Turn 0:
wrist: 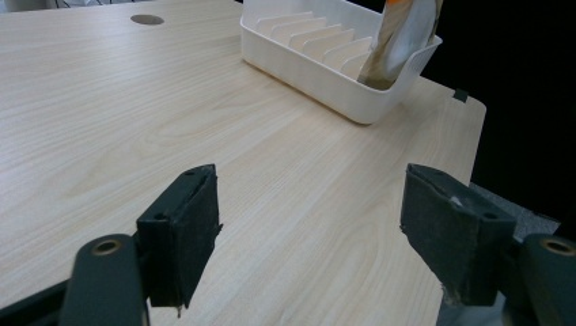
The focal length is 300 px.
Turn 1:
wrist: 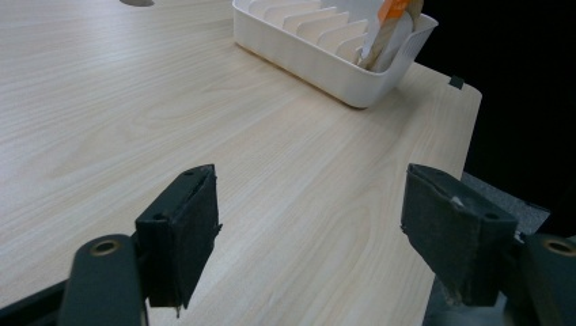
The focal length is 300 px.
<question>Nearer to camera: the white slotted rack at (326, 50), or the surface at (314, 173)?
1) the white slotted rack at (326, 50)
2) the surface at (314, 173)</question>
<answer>2</answer>
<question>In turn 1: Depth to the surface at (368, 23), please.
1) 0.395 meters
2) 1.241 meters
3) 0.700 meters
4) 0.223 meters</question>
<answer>1</answer>
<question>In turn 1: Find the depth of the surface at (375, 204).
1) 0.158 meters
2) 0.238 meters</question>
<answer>2</answer>
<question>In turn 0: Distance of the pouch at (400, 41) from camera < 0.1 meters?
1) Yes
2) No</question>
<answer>2</answer>
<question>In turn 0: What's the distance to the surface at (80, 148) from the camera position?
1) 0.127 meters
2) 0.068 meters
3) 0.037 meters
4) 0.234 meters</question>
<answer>4</answer>
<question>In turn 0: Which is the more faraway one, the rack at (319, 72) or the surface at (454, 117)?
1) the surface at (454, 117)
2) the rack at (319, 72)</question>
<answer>1</answer>
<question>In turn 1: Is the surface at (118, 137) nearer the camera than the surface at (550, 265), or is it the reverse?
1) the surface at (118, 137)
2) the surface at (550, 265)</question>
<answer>2</answer>
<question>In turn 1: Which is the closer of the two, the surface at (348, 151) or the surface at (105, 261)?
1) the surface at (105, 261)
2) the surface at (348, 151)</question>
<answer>1</answer>
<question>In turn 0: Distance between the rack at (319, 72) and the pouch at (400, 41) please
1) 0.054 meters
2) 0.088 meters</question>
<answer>2</answer>
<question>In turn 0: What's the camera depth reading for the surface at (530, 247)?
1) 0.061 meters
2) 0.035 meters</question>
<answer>1</answer>
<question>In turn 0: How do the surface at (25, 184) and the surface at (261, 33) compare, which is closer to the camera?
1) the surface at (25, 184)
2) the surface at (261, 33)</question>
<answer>1</answer>
